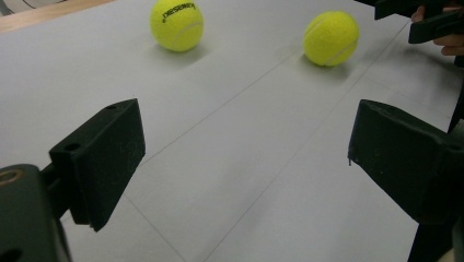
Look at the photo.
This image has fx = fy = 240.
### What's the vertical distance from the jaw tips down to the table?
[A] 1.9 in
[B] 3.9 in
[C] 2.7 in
[B] 3.9 in

